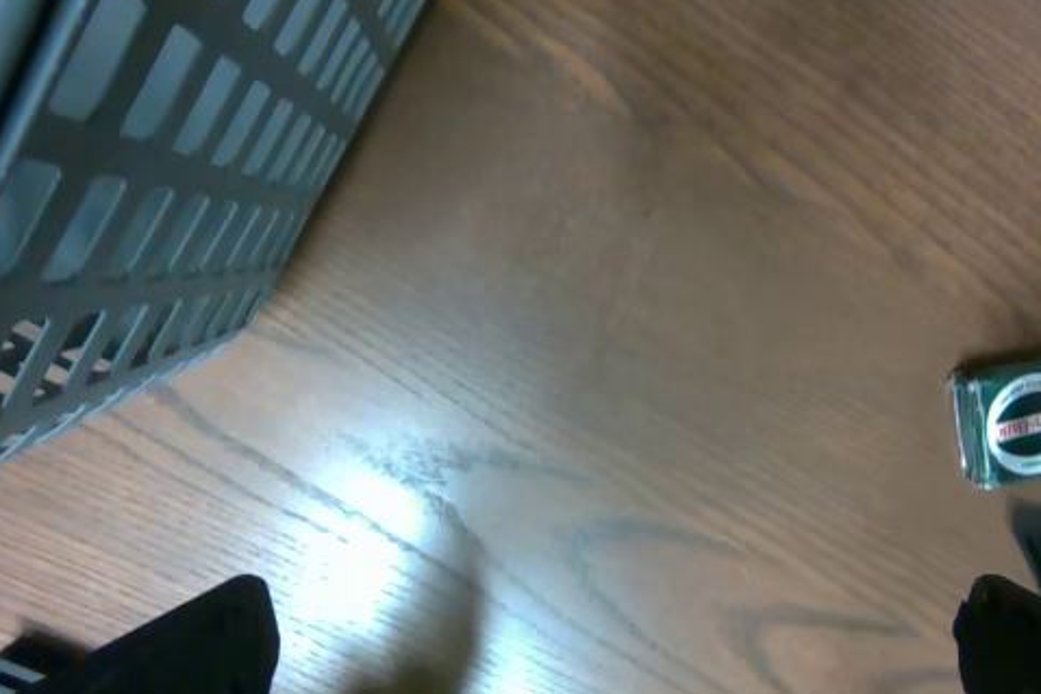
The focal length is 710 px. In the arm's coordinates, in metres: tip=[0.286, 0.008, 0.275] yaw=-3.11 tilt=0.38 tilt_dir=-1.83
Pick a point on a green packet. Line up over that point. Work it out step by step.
Green packet: at (1020, 401)
Where the gripper would land: (550, 383)
Offset right in the image ≈ 0.253 m
Offset up in the image ≈ -0.008 m
Image right, in the arm's axes = (cos(yaw), sin(yaw)) = (cos(-3.11), sin(-3.11)) = (-1.000, -0.032)
Image up, in the arm's axes = (-sin(yaw), cos(yaw)) = (0.032, -1.000)
Move = offset right * image right + offset up * image up = 0.253 * (-1.000, -0.032) + (-0.008) * (0.032, -1.000) = (-0.253, 0.000) m
New position = tip + move = (0.286, 0.008) + (-0.253, 0.000) = (0.033, 0.008) m
Distance to move = sqrt((-0.253)^2 + 0.000^2) = 0.253 m
Lined up already (within 0.02 m)? 0.253 >= 0.02, so no
